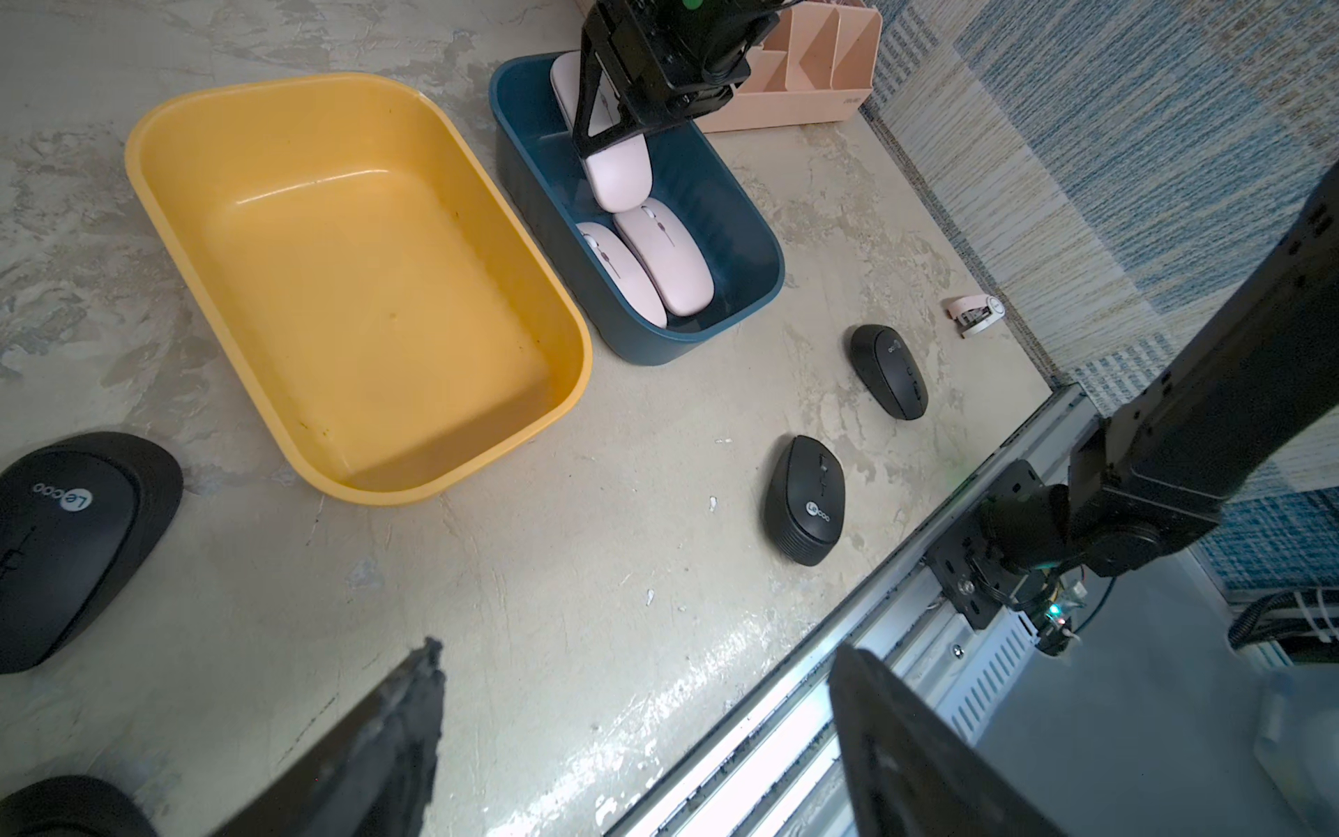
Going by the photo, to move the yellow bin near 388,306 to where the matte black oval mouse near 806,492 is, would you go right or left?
right
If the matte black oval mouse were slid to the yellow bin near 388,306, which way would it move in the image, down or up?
up
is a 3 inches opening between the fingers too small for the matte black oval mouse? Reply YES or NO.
NO
